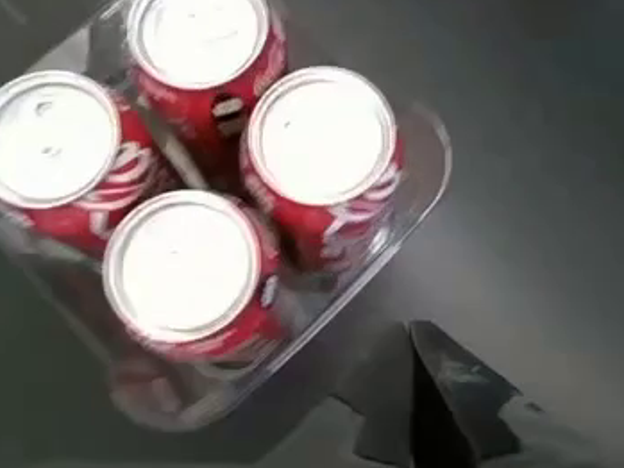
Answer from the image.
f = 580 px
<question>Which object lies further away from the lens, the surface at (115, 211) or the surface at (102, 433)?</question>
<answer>The surface at (102, 433).</answer>
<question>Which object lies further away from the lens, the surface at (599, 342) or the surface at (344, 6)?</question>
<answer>The surface at (344, 6).</answer>
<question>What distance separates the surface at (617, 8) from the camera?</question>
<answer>37.4cm.</answer>
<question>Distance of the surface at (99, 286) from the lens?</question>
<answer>34.0cm.</answer>
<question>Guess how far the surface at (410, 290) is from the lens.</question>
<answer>33.5cm.</answer>
